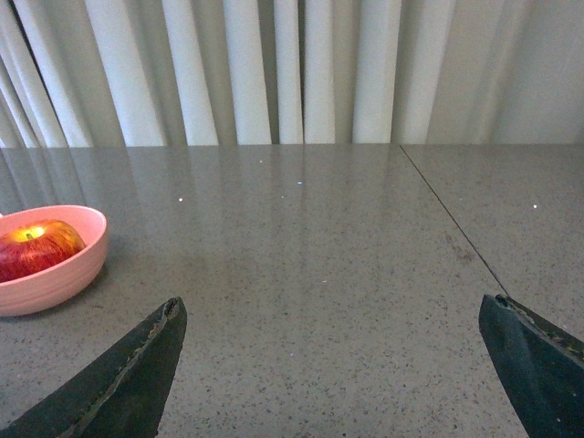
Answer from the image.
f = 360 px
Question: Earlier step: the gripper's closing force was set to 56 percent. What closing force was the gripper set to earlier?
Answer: 56 percent

Question: In terms of distance to the camera, which is greater: the surface at [567, 390] or the bowl near [55, 279]? Return JSON.
Answer: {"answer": "bowl near [55, 279]"}

Question: Judging from the image, how far is the bowl near [55, 279] from the surface at [401, 135] (centimetres)? A rough figure will do. Return JSON.
Answer: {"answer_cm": 63}

Question: How far is the surface at [567, 390] from the surface at [240, 20] (centimetres)? A rough figure will do. Return JSON.
Answer: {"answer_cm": 67}

Question: what is distance of the surface at [250, 153] to the camera
[centimetres] A rough figure will do. Return JSON.
Answer: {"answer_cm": 67}

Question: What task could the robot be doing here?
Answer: Possibly picking up or placing fruit

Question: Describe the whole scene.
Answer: A speckled grey surface stretches back to a pale pleated curtain. On the left, a pink bowl holds a red and yellow apple. Two dark gripper fingers reach in from the lower left and lower right.

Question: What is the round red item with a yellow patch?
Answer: An apple

